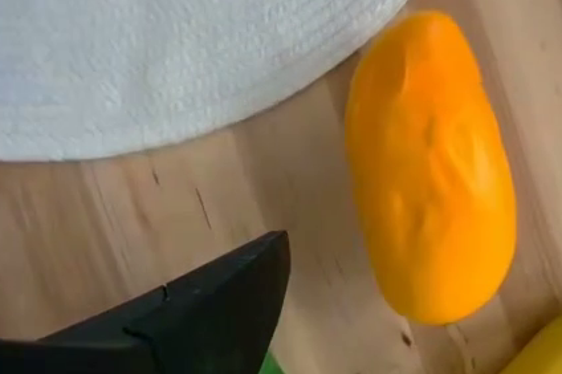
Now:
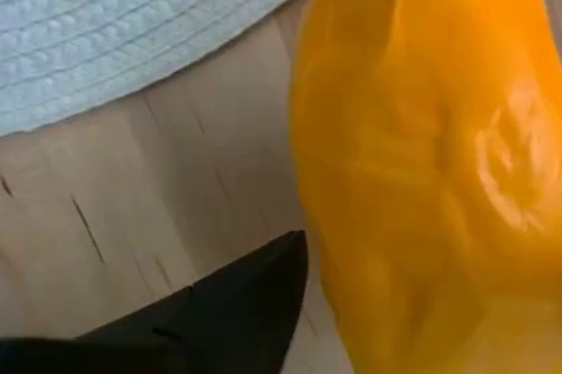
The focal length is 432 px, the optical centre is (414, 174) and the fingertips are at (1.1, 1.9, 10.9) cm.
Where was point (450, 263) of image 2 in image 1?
[433, 195]
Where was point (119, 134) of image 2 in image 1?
[229, 148]
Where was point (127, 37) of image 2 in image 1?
[240, 90]
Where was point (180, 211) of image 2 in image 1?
[262, 196]
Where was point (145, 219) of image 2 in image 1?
[239, 201]
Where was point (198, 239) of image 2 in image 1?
[271, 215]
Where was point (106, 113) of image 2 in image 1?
[222, 134]
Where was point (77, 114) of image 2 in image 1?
[206, 134]
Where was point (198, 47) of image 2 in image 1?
[280, 94]
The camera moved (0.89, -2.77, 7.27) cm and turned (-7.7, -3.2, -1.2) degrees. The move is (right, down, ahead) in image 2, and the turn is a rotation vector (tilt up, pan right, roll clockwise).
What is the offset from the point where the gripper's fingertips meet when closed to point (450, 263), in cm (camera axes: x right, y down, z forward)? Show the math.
Same point in image 1: (433, 195)
Lens distortion: small
Corrected for the turn = (433, 195) rotated by (7.7, 3.2, 1.2) degrees = (458, 137)
Disparity in y = 137 - 263 = -126 px
Pixels from centre = 137 - 174 = -37 px
Depth = (focal length × move down - pixels from centre × move ahead) / disparity = (432 × (-2.77) - (-37) × 7.27) / (-126) = (-1196.64 - (-268.99)) / (-126) = -927.65 / (-126) = 7.4 cm
Right of the camera = (x - centre x) × depth / focal length = (450 - 414) × 7.4 / 432 = 0.6 cm
Down from the camera = (y - centre y) × depth / focal length = (263 - 174) × 7.4 / 432 = 1.5 cm
Offset = (right, down, depth) - fingertips = (0.6, 1.5, 7.4) - (1.1, 1.9, 10.9) = (-0.5, -0.4, -3.5) cm
Is that point where the fingertips would close? maybe
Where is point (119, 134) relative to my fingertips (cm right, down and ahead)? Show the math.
Same point in image 1: (229, 148)
Lens distortion: small
Corrected for the turn = (229, 148) rotated by (7.7, 3.2, 1.2) degrees = (255, 86)
Disparity in x = 255 - 119 = 136 px
Pixels from centre = 255 - 414 = -159 px
Depth = (focal length × move right - pixels from centre × move ahead) / disparity = (432 × 0.89 - (-159) × 7.27) / 136 = (384.48 - (-1155.93)) / 136 = 1540.41 / 136 = 11.3 cm
Right of the camera = (x - centre x) × depth / focal length = (119 - 414) × 11.3 / 432 = -7.7 cm
Down from the camera = (y - centre y) × depth / focal length = (134 - 174) × 11.3 / 432 = -1.0 cm
Offset = (right, down, depth) - fingertips = (-7.7, -1.0, 11.3) - (1.1, 1.9, 10.9) = (-8.8, -2.9, 0.4) cm
Is that point where the fingertips would close? no
